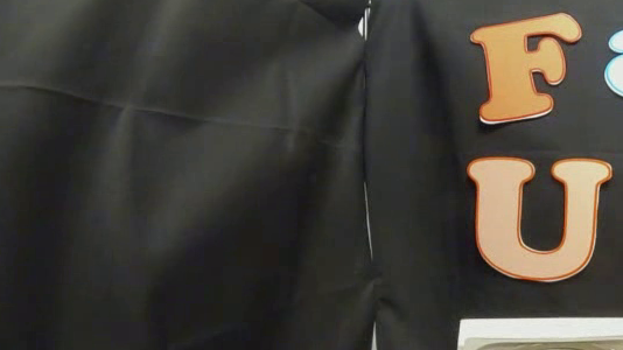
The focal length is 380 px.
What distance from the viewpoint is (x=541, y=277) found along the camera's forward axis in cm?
66.0

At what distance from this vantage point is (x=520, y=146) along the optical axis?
2.411 ft

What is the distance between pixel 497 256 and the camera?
2.421 ft

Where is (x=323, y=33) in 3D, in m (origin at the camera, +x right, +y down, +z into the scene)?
(0.000, -0.415, 0.919)

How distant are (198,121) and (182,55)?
0.14 m

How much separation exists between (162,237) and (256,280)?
218mm

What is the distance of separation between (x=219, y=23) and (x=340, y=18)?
44.4 cm

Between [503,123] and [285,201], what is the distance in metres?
0.53

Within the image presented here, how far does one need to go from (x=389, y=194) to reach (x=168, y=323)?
651 millimetres

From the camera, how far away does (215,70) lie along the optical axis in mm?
651

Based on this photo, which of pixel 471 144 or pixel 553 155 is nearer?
pixel 553 155

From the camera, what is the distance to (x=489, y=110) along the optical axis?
0.80m

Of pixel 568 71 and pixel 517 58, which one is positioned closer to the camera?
pixel 568 71

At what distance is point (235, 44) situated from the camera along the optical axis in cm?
68.9

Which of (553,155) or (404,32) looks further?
(404,32)

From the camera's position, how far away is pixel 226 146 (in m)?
0.66

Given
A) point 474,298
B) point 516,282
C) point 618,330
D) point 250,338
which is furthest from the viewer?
point 474,298

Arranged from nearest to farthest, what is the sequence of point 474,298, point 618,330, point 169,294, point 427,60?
point 618,330 → point 169,294 → point 474,298 → point 427,60

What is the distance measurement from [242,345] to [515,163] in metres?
0.71

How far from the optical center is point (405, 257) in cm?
91.0

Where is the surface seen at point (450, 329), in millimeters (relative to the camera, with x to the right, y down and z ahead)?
(335, 454, 830)

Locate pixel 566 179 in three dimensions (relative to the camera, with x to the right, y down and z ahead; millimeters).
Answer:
(528, -2, 648)

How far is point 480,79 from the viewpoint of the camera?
82.8cm
